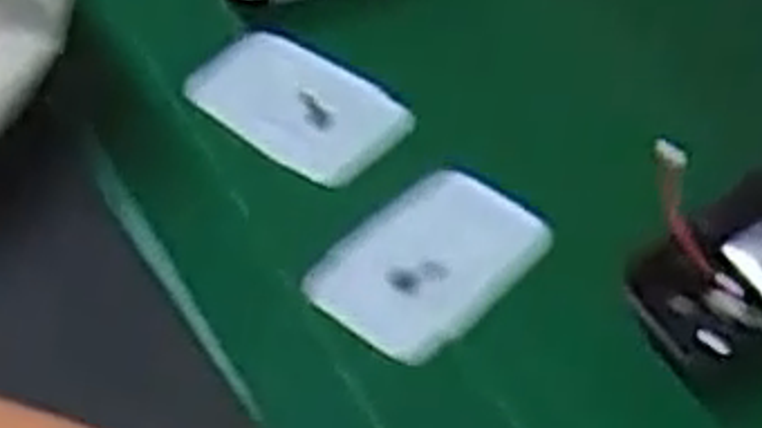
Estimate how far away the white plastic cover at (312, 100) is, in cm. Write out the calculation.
Opposite edges: (206, 62), (382, 156)
Actual span ≈ 6.8 cm
Span in the image = sqrt((382 - 206)^2 + (156 - 62)^2) = 200 px
Focal length ≈ 1530 px
Depth = focal length * actual span / span in the image = 1530 * 6.8 / 200 = 52.0 cm
